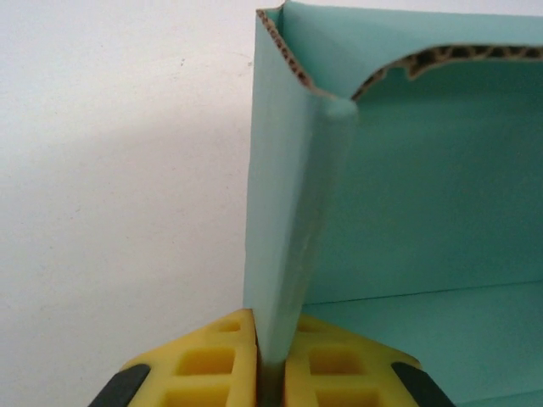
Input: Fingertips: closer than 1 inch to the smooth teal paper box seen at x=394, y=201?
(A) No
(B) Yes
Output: A
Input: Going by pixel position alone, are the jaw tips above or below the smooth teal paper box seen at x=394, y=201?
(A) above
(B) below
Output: B
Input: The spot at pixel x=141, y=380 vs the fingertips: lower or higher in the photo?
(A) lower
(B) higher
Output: A
